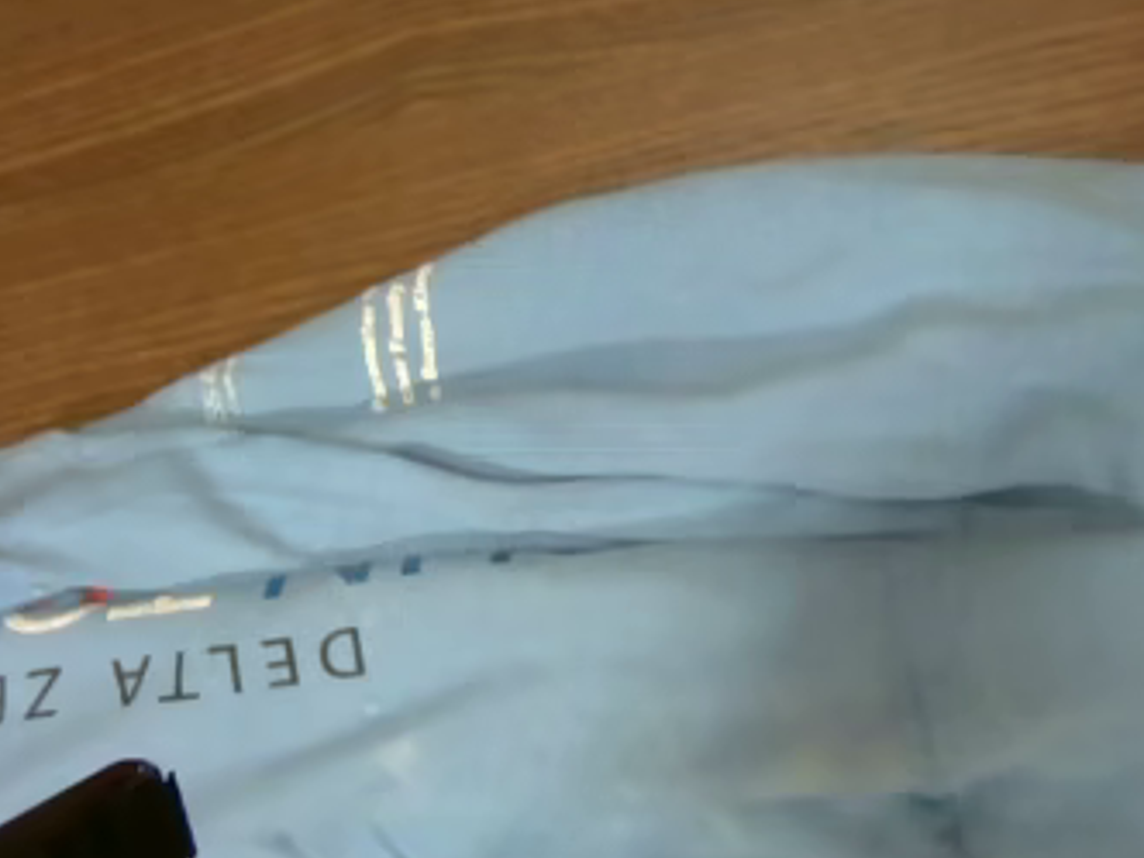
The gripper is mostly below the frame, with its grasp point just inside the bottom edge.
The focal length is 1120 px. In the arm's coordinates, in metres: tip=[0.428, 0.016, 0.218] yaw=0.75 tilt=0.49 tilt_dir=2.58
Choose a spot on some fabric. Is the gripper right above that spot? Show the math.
Fabric: pixel (711, 580)
Spot straight below the gripper: (786, 575)
Error right in the image ≈ -0.021 m
Error up in the image ≈ -0.002 m
Image right, in the arm's axes = (cos(yaw), sin(yaw)) = (cos(0.75), sin(0.75)) = (0.732, 0.682)
Image up, in the arm's axes = (-sin(yaw), cos(yaw)) = (-0.682, 0.732)
Move = error right × image right + error up × image up = -0.021 × (0.732, 0.682) + (-0.002) × (-0.682, 0.732) = (-0.014, -0.016) m
Goal = tip + move = (0.428, 0.016) + (-0.014, -0.016) = (0.414, 0.000) m
Length of the move = √((-0.014)² + (-0.016)²) = 0.021 m
Lined up (within 0.02 m)? 0.021 ≥ 0.02, so no
